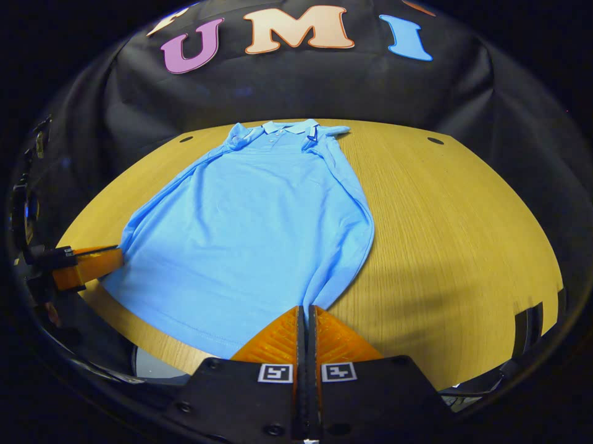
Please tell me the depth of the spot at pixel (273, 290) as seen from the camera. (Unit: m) 0.172 meters
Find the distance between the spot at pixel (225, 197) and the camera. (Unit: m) 0.281 meters
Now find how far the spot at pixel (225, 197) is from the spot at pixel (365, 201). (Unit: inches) 7.9 inches
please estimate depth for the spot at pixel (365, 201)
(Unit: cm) 24.7 centimeters
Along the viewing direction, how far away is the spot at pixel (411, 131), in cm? 51.0 centimeters
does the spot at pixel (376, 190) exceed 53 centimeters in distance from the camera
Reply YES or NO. NO
